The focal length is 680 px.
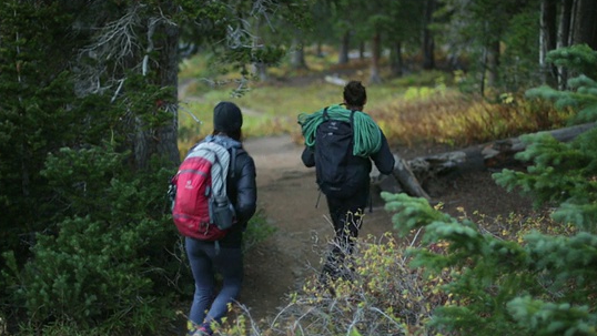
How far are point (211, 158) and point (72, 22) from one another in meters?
3.78

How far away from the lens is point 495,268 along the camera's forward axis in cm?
360

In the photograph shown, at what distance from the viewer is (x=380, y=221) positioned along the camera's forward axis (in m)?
8.87

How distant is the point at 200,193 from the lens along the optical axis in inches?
189

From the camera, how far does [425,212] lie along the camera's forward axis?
11.1 feet

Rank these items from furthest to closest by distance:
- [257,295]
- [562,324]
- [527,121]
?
[527,121] > [257,295] > [562,324]

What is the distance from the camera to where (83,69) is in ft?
25.2

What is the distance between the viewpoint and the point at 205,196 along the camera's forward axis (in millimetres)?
4810

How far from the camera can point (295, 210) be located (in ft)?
32.4

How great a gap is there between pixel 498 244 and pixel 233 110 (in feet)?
7.82

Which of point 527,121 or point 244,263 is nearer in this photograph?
point 244,263

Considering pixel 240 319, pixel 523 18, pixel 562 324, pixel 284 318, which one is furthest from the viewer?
pixel 523 18

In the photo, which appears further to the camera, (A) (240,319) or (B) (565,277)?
(A) (240,319)

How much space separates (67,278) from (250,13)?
3.62m

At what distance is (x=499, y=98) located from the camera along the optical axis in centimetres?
1229

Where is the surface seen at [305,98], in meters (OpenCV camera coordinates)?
(0.33, -3.22, 31.17)

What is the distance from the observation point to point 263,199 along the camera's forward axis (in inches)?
421

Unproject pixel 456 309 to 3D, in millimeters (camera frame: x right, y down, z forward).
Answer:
(879, 789, 3757)

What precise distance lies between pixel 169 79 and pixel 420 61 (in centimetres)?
3029

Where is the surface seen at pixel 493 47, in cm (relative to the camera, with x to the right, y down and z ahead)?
(538, -334, 1864)

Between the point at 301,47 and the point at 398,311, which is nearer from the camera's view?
the point at 398,311

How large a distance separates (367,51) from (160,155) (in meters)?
44.9

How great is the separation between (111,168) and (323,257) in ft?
7.01
